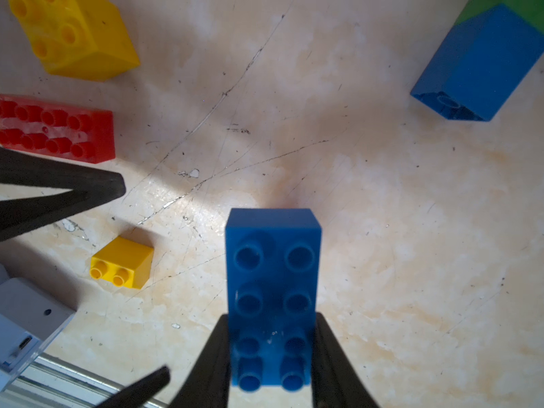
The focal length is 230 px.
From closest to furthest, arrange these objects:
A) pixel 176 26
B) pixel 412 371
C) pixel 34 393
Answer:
pixel 176 26, pixel 412 371, pixel 34 393

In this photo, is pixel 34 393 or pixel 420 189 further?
pixel 34 393

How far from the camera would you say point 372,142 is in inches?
6.19

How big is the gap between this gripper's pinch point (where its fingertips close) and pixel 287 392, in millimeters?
200

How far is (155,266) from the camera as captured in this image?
0.194m

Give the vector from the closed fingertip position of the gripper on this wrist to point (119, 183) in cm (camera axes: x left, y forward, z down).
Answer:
(7.6, 1.9, -5.9)

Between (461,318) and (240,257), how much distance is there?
22.9cm

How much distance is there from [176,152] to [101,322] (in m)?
0.180

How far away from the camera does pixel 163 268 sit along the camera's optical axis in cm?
19.4

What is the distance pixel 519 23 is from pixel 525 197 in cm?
11.5

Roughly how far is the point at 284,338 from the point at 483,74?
0.485 feet

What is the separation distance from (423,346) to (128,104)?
308mm

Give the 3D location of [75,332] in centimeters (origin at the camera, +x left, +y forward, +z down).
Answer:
(19.5, 22.1, 11.9)

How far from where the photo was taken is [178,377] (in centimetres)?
23.9

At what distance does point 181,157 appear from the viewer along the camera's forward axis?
0.162 meters

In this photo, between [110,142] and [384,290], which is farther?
[384,290]

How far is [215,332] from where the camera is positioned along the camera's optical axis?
83 millimetres

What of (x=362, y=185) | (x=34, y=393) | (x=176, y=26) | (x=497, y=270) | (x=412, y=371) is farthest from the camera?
(x=34, y=393)

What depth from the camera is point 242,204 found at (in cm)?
17.3

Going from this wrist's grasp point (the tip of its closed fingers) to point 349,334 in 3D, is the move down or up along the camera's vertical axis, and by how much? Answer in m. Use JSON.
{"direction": "down", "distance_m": 0.062}

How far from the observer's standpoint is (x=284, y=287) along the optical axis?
0.263 feet

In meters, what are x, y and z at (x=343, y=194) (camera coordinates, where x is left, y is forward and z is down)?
(-0.052, 0.170, -0.007)

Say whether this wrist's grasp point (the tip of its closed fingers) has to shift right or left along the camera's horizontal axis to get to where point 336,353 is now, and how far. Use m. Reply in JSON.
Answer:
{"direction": "right", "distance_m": 0.024}

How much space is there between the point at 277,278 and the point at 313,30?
0.445ft

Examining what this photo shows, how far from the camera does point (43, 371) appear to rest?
9.43 inches

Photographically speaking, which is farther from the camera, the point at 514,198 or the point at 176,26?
the point at 514,198

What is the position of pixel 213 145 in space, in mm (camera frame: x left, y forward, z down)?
(41, 159, -39)
